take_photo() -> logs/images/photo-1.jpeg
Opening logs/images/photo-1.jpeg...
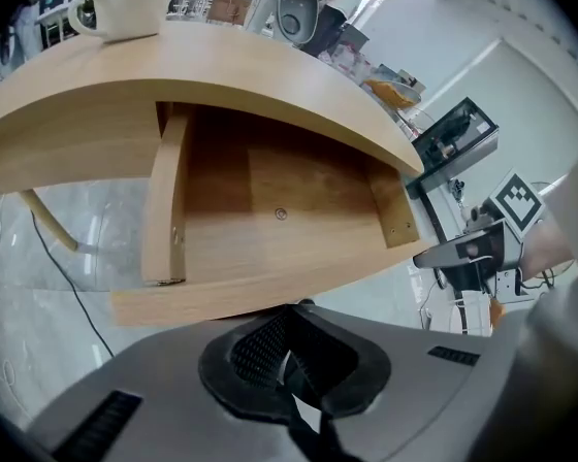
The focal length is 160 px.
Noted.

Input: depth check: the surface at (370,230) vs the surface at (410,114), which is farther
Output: The more distant is the surface at (410,114).
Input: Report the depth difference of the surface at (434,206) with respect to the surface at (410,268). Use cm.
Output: Roughly 58.8 centimeters farther from the camera.
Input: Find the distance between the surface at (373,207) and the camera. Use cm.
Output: It's roughly 28.9 centimeters from the lens.
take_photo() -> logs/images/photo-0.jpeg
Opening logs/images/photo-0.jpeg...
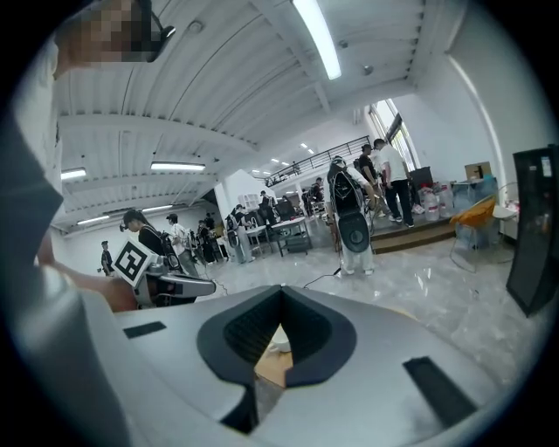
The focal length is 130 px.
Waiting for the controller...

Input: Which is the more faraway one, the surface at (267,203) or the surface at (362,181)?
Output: My answer is the surface at (267,203).
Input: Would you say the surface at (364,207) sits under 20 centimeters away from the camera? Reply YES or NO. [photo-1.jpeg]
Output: NO
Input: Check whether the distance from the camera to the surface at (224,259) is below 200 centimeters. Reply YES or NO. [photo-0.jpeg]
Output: NO
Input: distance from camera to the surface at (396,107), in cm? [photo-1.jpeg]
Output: Looks like 117.5 centimeters.
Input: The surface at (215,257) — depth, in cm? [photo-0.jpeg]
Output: I'd say 434.2 centimeters.
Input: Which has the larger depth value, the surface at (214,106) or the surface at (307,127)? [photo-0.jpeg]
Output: It would be the surface at (307,127).
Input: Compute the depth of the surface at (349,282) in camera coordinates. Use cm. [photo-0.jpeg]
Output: About 146.1 centimeters from the camera.
